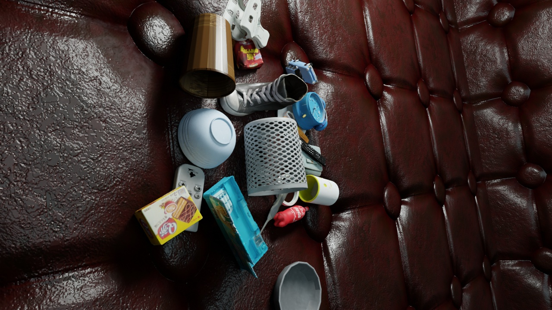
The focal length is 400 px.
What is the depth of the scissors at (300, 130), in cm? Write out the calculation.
Edges: (285, 112), (309, 141)
Actual span across the line of sight ≈ 11.5 cm
Apparent span = √((309 − 285)² + (141 − 112)²) = 38 px
Depth = focal length × actual span ÷ apparent span = 400 × 11.5 ÷ 38 = 121.1 cm
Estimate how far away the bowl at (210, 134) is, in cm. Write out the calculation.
Edges: (206, 108), (206, 169)
Actual span across the line of sight ≈ 14.5 cm
Apparent span = 169 − 108 = 61 px
Depth = focal length × actual span ÷ apparent span = 400 × 14.5 ÷ 61 = 95.1 cm
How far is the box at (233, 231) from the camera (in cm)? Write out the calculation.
Edges: (211, 187), (256, 277)
Actual span across the line of sight ≈ 24.3 cm
Apparent span = √((256 − 211)² + (277 − 187)²) = 101 px
Depth = focal length × actual span ÷ apparent span = 400 × 24.3 ÷ 101 = 96.2 cm
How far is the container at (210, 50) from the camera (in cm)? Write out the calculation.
Edges: (222, 17), (201, 97)
Actual span across the line of sight ≈ 20.2 cm
Apparent span = √((222 − 201)² + (97 − 17)²) = 83 px
Depth = focal length × actual span ÷ apparent span = 400 × 20.2 ÷ 83 = 97.3 cm
